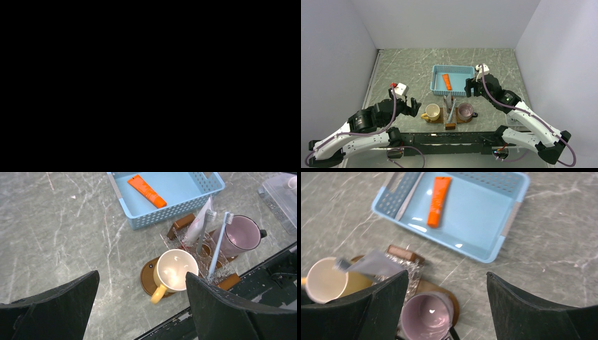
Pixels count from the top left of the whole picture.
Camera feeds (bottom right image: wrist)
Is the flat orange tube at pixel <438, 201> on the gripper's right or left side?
left
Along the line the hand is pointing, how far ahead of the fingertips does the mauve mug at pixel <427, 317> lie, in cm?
2.8
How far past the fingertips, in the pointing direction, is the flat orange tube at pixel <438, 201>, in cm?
27.3
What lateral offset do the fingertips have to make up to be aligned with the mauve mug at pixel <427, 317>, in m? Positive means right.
-0.049
